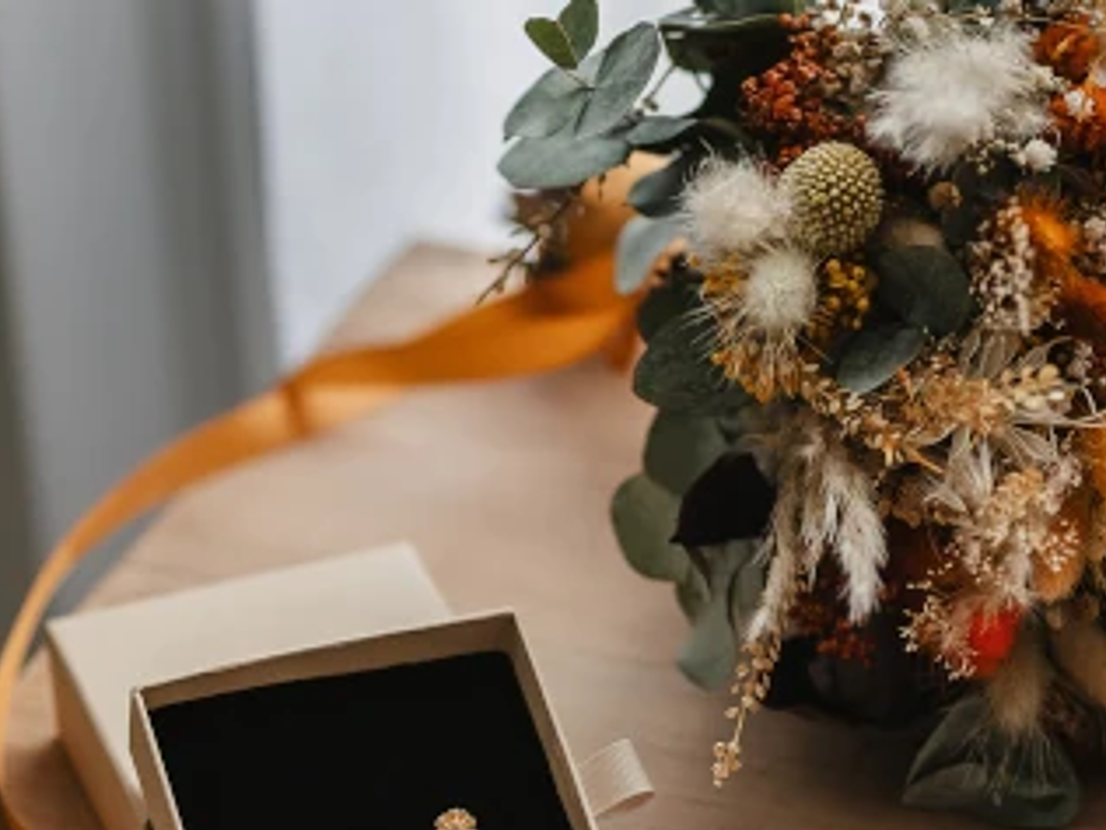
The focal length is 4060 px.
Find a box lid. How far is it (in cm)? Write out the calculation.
Pixel: (208, 649)
Endpoints: (68, 754), (407, 544)
Size in the image = √((407 − 68)² + (754 − 544)²) = 399 px
Real size ≈ 8.0 cm
Distance = focal length × real size ÷ size in the image = 4060 × 8.0 ÷ 399 = 81.4 cm
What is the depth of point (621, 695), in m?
0.841
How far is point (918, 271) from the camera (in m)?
0.743
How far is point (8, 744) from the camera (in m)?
0.833
